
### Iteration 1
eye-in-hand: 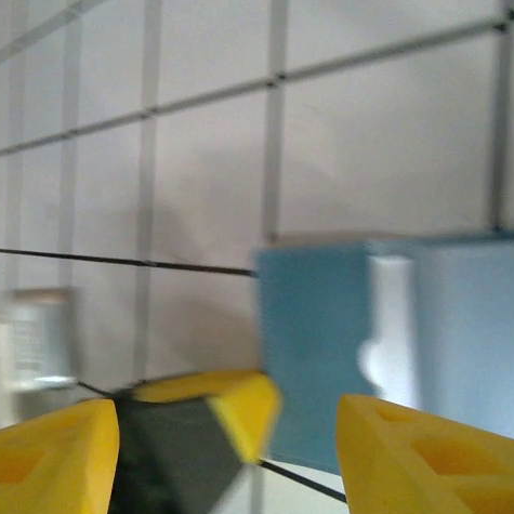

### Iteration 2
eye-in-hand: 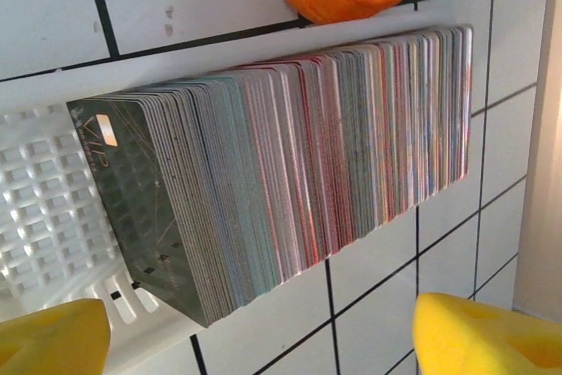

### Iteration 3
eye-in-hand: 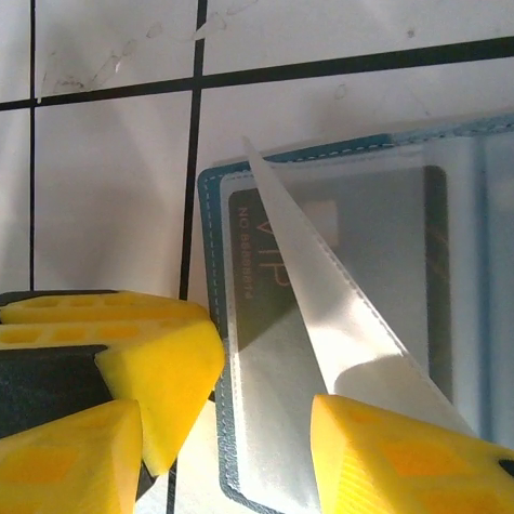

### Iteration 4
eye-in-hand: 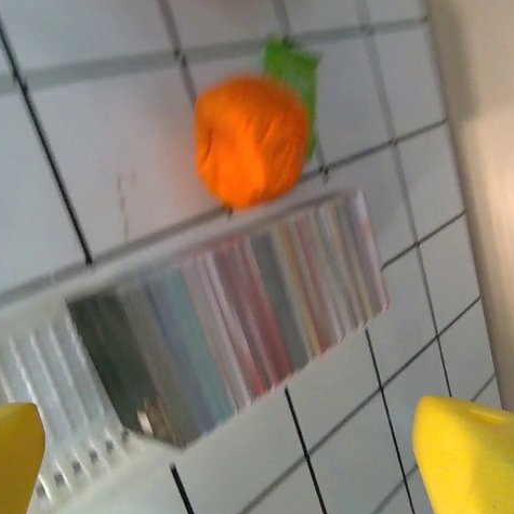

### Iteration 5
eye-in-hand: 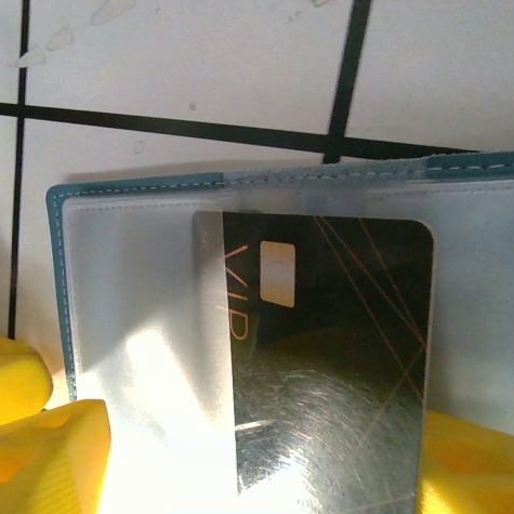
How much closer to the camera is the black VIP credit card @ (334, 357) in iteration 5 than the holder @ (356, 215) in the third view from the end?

23 mm

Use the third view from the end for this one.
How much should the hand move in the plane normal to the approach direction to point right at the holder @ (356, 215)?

right by 30 mm / up by 39 mm

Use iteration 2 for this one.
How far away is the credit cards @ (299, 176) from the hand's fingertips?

67 mm

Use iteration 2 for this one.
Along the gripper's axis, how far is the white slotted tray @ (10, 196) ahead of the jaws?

58 mm

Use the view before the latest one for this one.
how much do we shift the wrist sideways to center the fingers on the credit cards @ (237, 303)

right by 9 mm

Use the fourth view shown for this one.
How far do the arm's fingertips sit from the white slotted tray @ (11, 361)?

158 mm

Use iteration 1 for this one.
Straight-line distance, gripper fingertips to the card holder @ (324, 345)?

114 mm

